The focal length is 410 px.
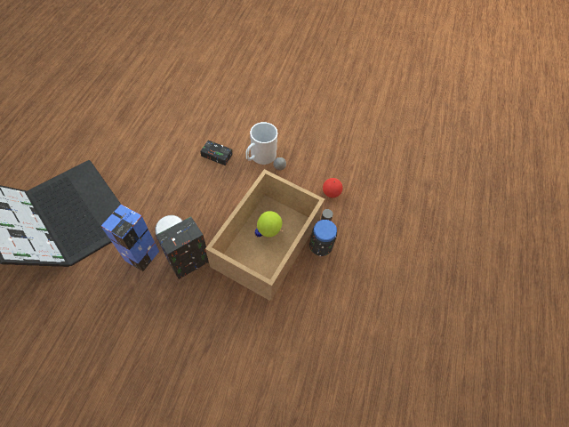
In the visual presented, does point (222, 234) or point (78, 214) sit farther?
point (78, 214)

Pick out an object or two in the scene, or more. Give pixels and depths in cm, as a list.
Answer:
- box (131, 237): 101.4 cm
- laptop (56, 219): 121.2 cm
- jar (323, 237): 112.2 cm
- mug (262, 149): 130.3 cm

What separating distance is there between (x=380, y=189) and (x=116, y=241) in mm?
811

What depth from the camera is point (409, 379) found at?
1.048 meters

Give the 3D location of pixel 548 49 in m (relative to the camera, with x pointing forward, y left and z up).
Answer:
(1.755, -1.123, 0.699)

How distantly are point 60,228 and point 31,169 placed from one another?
26.3cm

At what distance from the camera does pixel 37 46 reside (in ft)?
5.251

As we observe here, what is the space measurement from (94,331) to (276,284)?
0.486 meters

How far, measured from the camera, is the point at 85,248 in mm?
1171

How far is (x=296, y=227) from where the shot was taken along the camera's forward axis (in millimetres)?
1251

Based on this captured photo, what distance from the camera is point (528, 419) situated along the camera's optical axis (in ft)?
3.331

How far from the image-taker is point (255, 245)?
1214mm

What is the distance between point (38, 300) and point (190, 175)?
55.1cm

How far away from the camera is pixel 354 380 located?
1.041 metres

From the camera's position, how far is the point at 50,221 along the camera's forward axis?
1.207 metres

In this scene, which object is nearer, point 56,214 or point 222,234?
point 222,234

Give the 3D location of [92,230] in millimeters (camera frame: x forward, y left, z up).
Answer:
(1199, 560, -50)

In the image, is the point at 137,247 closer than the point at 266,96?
Yes
